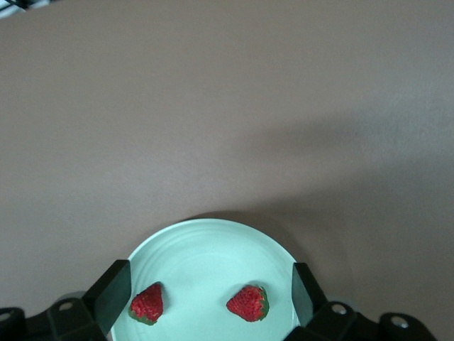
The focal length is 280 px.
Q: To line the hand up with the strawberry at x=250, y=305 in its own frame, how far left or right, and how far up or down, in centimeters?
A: Right: 2.9 centimeters / down: 6.7 centimeters.
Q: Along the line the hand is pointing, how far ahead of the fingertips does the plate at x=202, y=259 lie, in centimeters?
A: 11.0 centimeters.
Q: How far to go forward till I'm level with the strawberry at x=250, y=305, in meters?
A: 0.083 meters.
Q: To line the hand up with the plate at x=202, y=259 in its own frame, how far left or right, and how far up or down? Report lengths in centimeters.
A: Left: 1.7 centimeters / down: 3.4 centimeters.
